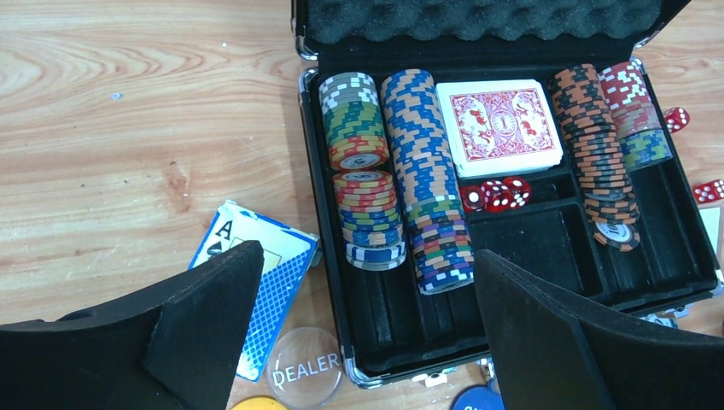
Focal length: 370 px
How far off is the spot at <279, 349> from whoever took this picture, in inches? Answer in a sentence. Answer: The spot at <279, 349> lies at roughly 9.2 inches from the camera.
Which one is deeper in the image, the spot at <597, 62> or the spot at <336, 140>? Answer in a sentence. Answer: Looking at the spot at <336, 140> and the spot at <597, 62>, the one further back is the spot at <597, 62>.
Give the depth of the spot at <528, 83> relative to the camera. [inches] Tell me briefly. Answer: The camera depth at the spot at <528, 83> is 11.4 inches.
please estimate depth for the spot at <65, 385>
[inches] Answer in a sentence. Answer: The picture puts the spot at <65, 385> at a depth of 2.2 inches.
